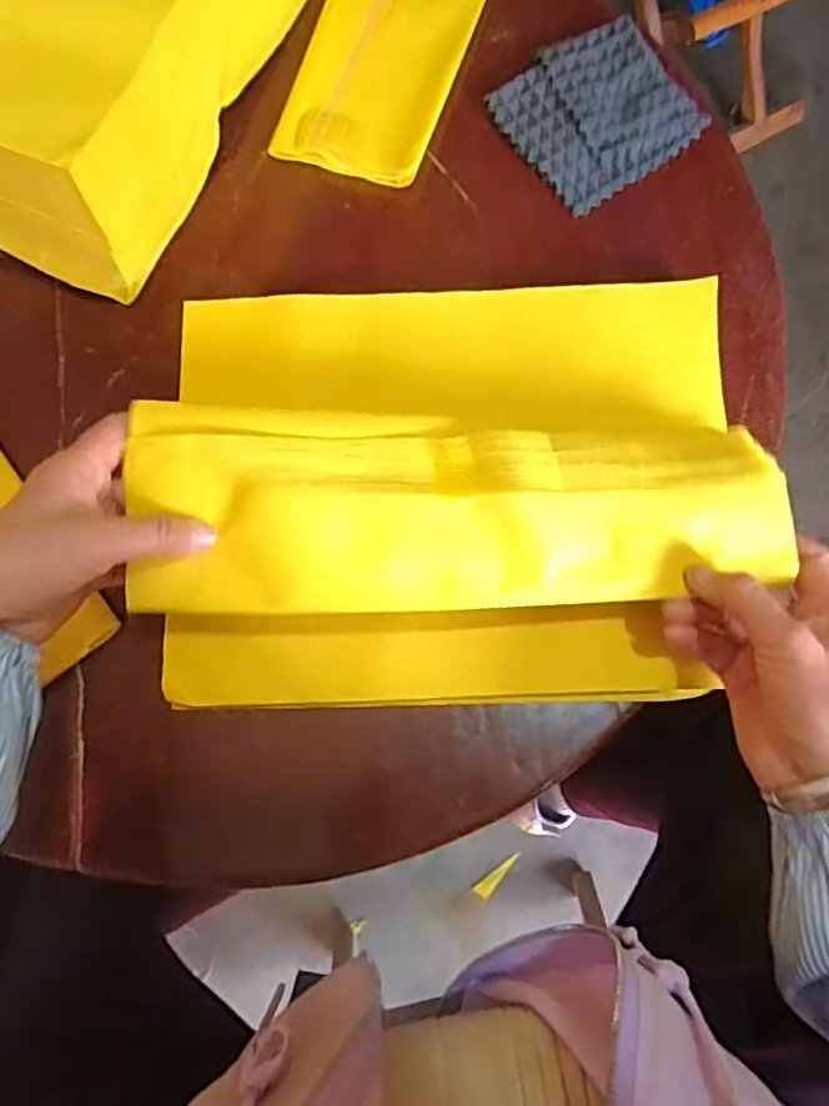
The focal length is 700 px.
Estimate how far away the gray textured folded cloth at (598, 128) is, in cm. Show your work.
Edges: (525, 163), (658, 55)
True size ≈ 12.6 cm
Size in the image = √((658 - 525)² + (163 - 55)²) = 171 px
Depth = focal length × true size / size in the image = 700 × 12.6 / 171 = 51.6 cm
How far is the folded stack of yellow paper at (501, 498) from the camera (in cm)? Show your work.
Edges: (127, 506), (791, 506)
True size ≈ 36.1 cm
Size in the image = 791 - 127 = 664 px
Depth = focal length × true size / size in the image = 700 × 36.1 / 664 = 38.1 cm
